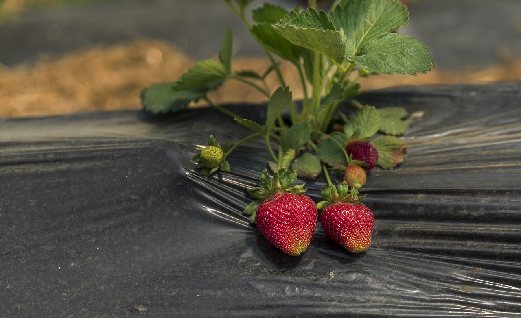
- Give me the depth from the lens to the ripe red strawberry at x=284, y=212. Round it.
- 31 cm
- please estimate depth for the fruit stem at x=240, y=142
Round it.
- 35 cm
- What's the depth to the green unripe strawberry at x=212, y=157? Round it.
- 34 cm
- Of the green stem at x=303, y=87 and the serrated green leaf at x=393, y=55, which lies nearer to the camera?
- the serrated green leaf
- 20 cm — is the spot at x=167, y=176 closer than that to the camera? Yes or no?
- no
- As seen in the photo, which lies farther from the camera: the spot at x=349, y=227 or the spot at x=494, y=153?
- the spot at x=494, y=153
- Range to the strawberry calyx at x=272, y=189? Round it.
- 32 cm
